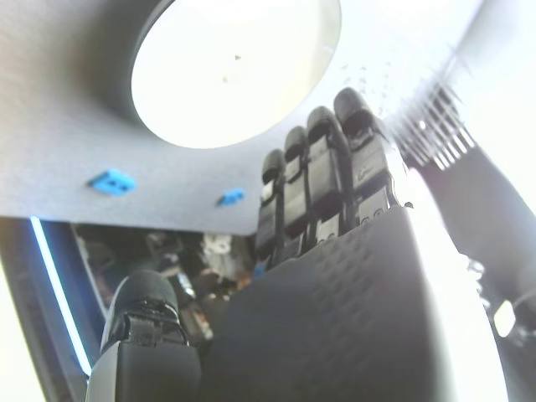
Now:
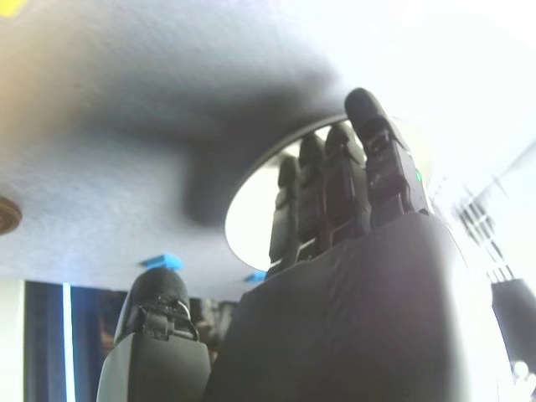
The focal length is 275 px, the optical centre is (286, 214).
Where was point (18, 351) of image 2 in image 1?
[7, 302]
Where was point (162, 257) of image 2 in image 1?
[107, 173]
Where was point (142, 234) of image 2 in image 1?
[70, 143]
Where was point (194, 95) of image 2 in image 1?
out of view
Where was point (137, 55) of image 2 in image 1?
out of view
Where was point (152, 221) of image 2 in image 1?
[73, 124]
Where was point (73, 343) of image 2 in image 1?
[63, 290]
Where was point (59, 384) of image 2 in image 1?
[59, 326]
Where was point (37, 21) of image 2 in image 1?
out of view
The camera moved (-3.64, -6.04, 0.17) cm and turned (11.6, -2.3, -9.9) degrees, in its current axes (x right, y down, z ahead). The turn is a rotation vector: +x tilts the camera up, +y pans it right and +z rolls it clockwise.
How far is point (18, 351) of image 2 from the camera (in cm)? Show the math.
Match in image 1: (7, 302)
Lens distortion: too large to triangulate
Depth ≈ 39.3 cm
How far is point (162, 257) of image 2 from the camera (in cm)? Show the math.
Match in image 1: (107, 173)
Lens distortion: small
Without the rotation = (107, 173) rotated by (-11.6, 2.3, 9.9) degrees = (130, 201)
Disparity in y = 201 - 257 = -56 px
Pixels from centre = 201 - 214 = -13 px
Depth = (focal length × move down - pixels from centre × move ahead) / disparity = (275 × (-6.04) - (-13) × 0.17) / (-56) = (-1661 - (-2.21)) / (-56) = -1658.79 / (-56) = 29.6 cm
